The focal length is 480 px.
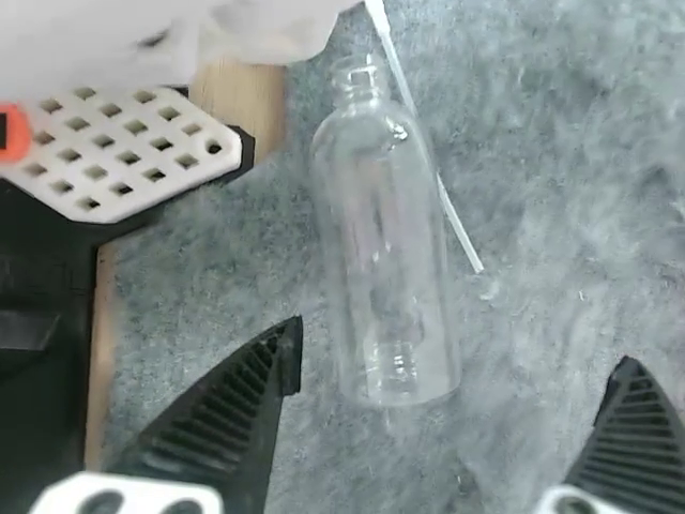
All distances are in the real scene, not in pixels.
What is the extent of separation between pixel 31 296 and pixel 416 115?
0.151 metres

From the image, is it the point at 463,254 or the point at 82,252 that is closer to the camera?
the point at 82,252

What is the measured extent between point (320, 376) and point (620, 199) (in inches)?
5.66

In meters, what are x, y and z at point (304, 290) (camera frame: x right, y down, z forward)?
(-0.019, 0.013, 0.185)

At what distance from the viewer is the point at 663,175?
0.676ft

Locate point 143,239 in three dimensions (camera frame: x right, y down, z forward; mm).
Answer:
(-75, -7, 174)

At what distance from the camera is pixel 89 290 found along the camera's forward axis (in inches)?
6.63

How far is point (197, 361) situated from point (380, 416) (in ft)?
0.241

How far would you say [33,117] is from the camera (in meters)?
0.158

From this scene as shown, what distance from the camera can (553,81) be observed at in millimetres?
198

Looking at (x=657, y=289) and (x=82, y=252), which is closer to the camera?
(x=82, y=252)

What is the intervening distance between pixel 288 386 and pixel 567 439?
0.144m

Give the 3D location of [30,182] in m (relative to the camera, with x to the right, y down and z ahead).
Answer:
(-0.105, -0.025, 0.158)

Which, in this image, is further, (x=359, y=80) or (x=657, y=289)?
(x=657, y=289)

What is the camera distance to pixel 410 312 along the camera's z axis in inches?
7.52

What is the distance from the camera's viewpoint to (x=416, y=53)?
188 millimetres

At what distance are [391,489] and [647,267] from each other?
5.58 inches

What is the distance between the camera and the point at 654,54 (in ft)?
0.674

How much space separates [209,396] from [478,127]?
0.147 metres

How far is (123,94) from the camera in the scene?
0.535ft

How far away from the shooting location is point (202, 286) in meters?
0.178
